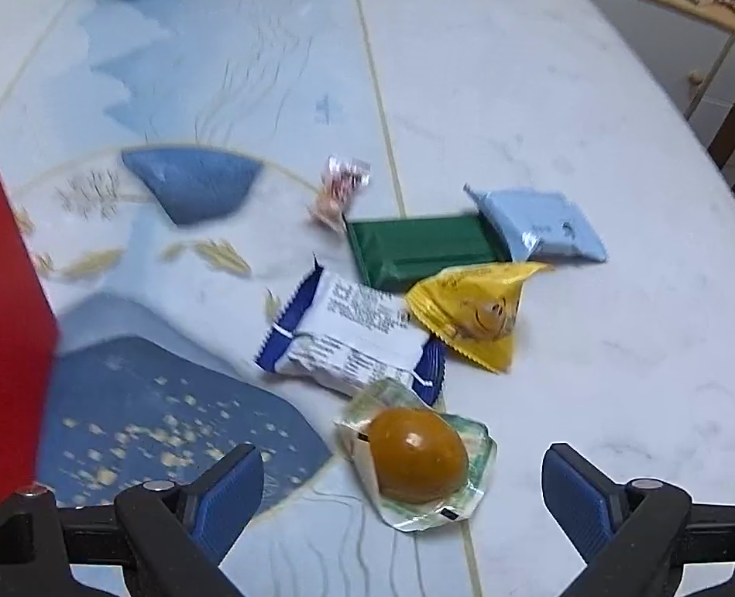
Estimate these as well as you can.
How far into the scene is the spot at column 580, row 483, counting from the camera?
0.112 metres
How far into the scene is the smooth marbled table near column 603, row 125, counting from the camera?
0.456 metres
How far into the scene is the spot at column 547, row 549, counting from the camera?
0.233 metres
